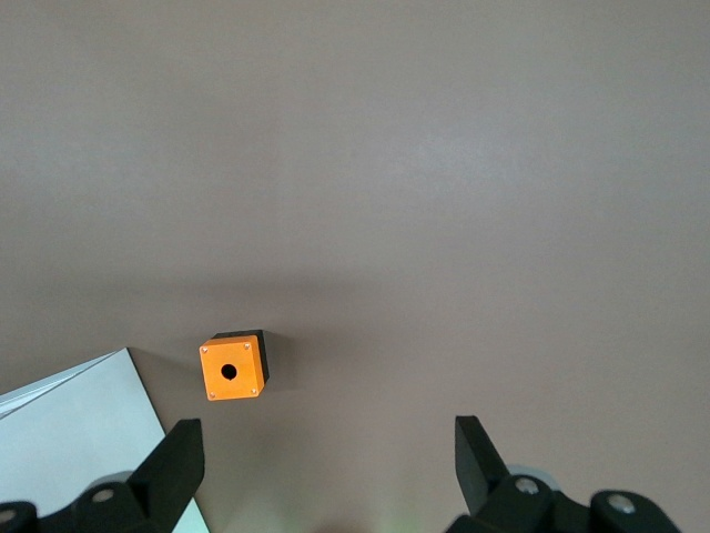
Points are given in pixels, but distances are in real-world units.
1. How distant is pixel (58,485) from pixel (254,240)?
About 14.2 inches apart.
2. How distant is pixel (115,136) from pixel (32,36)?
About 6.7 inches apart.
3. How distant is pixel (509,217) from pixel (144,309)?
About 21.6 inches apart.
